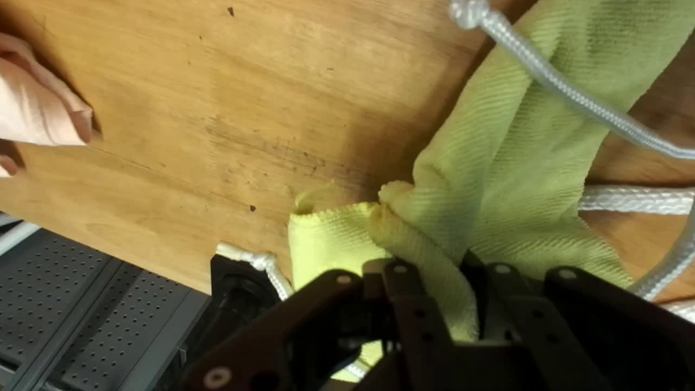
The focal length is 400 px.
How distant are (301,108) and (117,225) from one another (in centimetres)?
25.8

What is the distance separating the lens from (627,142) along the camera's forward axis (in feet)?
0.64

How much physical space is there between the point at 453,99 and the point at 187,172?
0.680 feet

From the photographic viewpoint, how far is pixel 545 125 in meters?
0.16

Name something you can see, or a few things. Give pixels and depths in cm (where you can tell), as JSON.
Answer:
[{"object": "yellow-green cloth", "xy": [505, 180], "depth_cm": 16.4}, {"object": "thick white rope", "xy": [640, 200]}, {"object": "thin white cord", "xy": [570, 93]}]

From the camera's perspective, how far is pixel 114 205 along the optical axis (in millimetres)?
365

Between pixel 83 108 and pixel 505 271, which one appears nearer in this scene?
pixel 505 271

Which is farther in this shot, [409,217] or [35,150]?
[35,150]

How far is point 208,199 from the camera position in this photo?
32.0 centimetres

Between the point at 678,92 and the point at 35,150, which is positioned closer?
the point at 678,92

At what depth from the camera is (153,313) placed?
100.3 cm

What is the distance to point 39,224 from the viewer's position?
1.408 feet

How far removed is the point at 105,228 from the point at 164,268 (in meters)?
0.07

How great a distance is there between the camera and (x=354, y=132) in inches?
9.43

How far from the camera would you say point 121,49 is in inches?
9.97

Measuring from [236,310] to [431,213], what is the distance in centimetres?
26.6

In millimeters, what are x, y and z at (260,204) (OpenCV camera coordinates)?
(-68, 5, 305)

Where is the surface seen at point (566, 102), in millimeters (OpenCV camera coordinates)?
(82, -36, 151)
